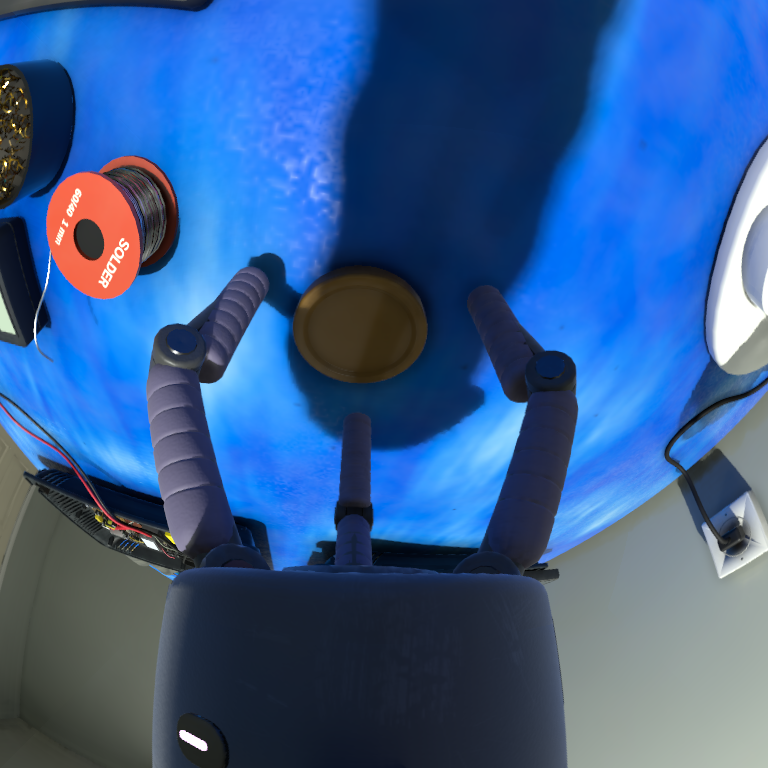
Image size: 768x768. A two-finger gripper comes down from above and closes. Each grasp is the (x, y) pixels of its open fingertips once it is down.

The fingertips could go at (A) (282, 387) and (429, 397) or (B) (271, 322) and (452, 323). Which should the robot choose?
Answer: B

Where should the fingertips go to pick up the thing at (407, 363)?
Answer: [[273, 321], [447, 333]]

